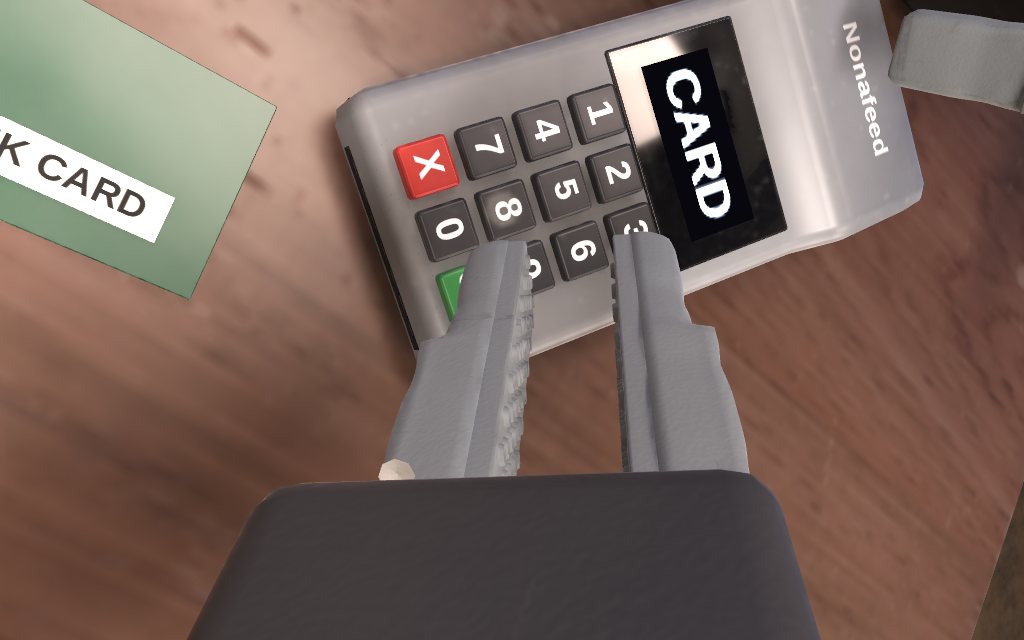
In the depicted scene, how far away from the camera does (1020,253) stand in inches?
15.24

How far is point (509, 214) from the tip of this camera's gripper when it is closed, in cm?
5.8

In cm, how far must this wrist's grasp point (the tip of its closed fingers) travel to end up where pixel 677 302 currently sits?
3.5

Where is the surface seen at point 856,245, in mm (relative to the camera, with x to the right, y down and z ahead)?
(132, -29, 332)

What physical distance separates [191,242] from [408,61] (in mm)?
78

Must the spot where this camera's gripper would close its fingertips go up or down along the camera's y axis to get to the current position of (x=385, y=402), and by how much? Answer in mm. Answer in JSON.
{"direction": "down", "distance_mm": 31}

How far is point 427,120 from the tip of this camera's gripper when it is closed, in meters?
0.072

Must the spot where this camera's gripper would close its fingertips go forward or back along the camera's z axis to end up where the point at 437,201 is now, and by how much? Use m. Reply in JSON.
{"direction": "forward", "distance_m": 0.051}

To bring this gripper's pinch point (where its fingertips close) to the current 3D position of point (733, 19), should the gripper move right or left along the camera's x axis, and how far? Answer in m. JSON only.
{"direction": "right", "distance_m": 0.051}

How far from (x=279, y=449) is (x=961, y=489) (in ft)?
0.942

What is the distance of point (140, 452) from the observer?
0.204 m

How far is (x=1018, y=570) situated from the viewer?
1.260m

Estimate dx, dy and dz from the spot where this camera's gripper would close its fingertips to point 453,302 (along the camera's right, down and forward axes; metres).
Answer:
(-0.026, 0.004, 0.050)

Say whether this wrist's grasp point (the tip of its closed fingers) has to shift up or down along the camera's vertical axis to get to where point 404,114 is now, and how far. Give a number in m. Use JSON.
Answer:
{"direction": "up", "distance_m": 0.043}

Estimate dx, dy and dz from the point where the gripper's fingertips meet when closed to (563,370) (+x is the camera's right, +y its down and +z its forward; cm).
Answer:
(0.4, 2.4, 9.6)

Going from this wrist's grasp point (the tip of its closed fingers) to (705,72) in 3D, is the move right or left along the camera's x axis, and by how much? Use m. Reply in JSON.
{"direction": "right", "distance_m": 0.043}

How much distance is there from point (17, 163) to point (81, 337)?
4.1 centimetres

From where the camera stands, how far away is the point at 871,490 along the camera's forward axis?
33.3 centimetres

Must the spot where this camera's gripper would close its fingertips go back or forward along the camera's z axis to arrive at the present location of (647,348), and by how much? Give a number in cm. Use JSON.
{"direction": "back", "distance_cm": 4.4}

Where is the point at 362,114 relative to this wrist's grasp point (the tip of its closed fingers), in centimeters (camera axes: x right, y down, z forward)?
(-4.8, -4.2, 4.5)
